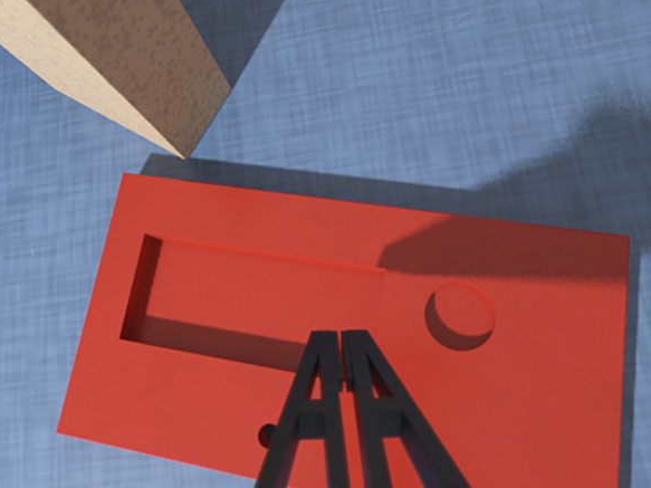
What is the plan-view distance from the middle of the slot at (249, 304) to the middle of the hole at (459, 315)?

5.7 cm

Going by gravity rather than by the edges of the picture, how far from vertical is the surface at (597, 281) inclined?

90 degrees

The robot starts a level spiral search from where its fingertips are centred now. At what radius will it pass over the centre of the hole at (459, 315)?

3.1 cm

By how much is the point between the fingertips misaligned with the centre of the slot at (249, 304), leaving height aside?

2.9 cm

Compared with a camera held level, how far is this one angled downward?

76 degrees

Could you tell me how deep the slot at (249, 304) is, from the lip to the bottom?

0.8 cm

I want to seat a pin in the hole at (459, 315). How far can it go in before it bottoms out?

0.4 cm

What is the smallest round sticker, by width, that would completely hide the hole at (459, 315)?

1.8 cm

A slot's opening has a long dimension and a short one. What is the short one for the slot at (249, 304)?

3.2 cm

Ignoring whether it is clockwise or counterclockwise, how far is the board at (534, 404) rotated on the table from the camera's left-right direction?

10 degrees

